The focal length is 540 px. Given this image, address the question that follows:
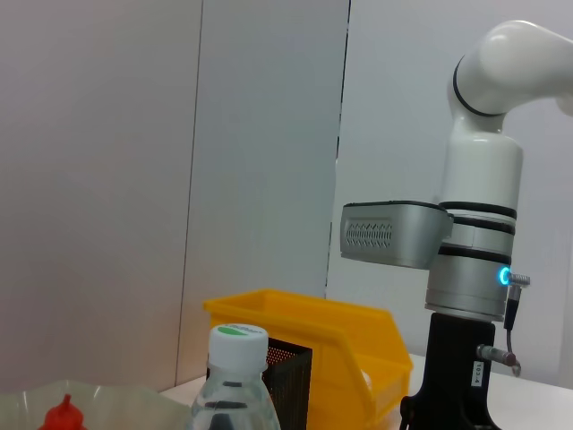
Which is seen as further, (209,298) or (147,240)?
(209,298)

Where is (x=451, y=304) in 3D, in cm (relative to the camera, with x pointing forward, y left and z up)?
(45.0, -14.0, -7.2)

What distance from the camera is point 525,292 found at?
885 millimetres

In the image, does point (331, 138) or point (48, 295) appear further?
point (331, 138)

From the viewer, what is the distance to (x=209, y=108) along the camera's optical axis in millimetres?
709

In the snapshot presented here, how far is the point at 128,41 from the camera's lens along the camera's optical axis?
0.588 meters

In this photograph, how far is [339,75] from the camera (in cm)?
100.9

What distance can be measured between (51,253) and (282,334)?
25.0 centimetres

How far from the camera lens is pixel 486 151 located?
462mm

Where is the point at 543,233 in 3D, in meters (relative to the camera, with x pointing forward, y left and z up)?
(0.872, -0.416, -0.026)

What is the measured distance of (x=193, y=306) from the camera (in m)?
0.715

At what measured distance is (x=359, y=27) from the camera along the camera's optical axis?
3.302ft

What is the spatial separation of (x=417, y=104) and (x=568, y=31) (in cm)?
25.0

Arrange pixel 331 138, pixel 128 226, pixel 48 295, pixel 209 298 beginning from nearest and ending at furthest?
pixel 48 295 < pixel 128 226 < pixel 209 298 < pixel 331 138

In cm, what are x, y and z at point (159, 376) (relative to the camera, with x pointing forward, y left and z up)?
(67.5, 14.9, -19.6)

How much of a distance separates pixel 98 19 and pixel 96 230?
0.215 metres

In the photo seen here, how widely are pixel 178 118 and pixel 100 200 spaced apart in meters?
0.149

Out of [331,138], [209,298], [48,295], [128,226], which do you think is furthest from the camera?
[331,138]

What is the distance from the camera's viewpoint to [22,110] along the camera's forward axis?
19.44 inches

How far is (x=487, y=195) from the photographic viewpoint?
0.455m

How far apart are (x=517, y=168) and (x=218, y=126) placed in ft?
1.289

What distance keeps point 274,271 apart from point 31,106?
472 mm
